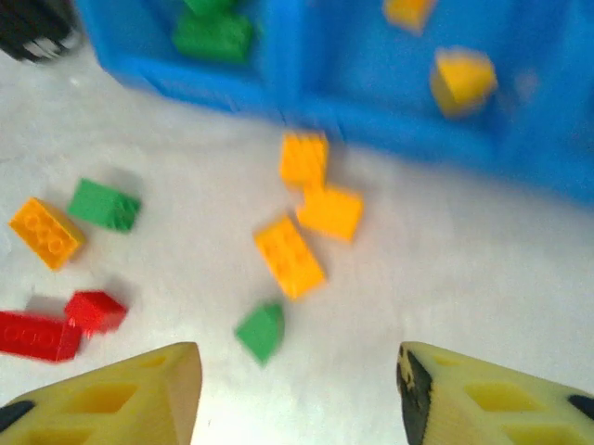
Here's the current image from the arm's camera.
Would an arrow drawn from the gripper pointing toward the small red plastic brick at x=28, y=336 aim to the right or left?
Answer: left
If someone slid the green brick at x=97, y=204 farther out on the gripper's same side, would it move left or right as seen by the camera?
Answer: left
If the picture loses rows of pixels from its bottom, does the green brick at x=97, y=204 outlast the small red plastic brick at x=28, y=336?
Answer: yes
